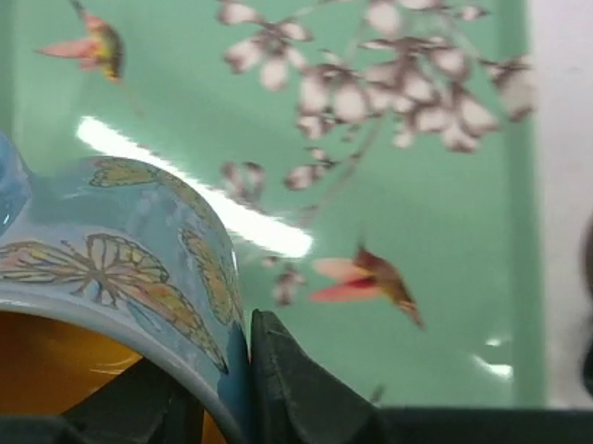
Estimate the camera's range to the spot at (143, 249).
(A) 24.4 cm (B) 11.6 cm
(B) 11.6 cm
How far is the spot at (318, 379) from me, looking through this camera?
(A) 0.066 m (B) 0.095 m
(B) 0.095 m
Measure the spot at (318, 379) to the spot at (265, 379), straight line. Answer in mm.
9 mm
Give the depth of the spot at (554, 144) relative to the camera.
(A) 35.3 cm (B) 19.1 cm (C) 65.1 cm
(A) 35.3 cm
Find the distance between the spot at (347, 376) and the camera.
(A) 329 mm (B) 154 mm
(A) 329 mm
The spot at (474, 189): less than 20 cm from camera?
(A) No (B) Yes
(A) No
